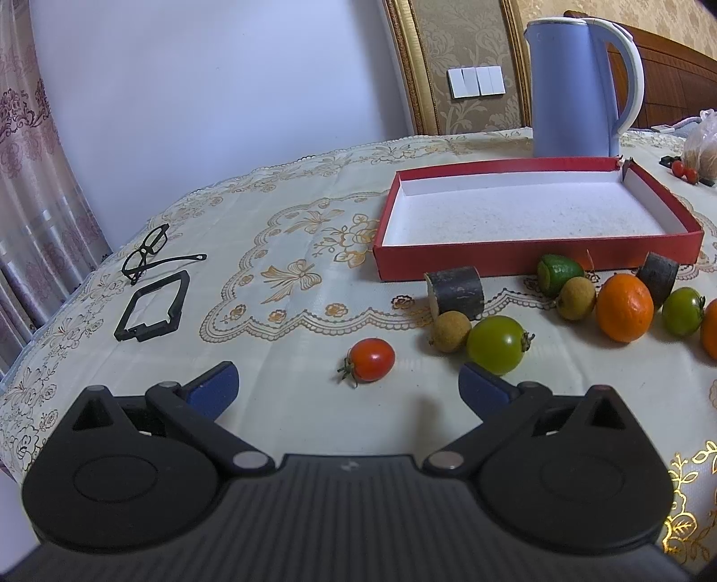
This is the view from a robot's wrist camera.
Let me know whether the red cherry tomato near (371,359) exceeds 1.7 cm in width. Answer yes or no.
yes

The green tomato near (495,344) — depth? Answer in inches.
6.6 in

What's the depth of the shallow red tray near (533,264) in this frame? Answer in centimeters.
22.9 cm

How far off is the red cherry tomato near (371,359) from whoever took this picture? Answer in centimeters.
19.2 cm

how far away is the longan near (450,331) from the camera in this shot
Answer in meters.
0.190 m

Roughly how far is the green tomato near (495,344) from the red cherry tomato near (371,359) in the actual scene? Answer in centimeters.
7.2 cm

